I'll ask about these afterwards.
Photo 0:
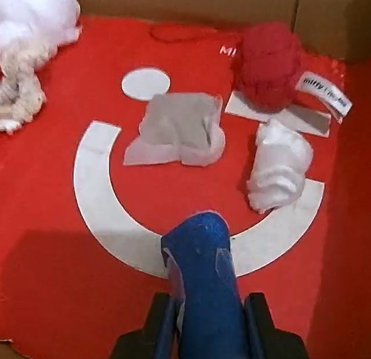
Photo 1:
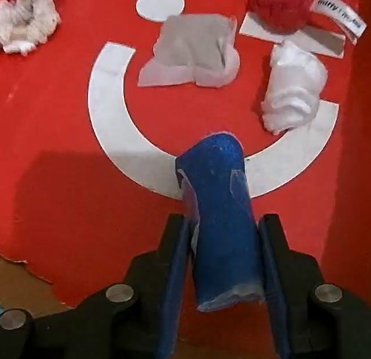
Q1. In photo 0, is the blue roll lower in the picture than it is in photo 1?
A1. yes

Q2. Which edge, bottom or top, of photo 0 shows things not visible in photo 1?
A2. top

